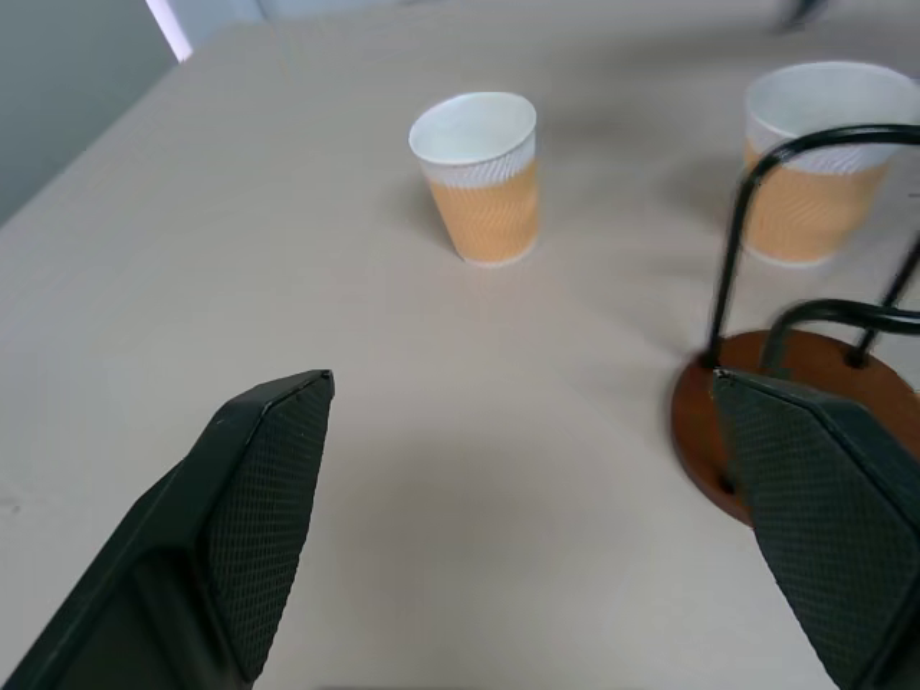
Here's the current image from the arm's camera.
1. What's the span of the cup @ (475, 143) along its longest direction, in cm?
10.2 centimeters
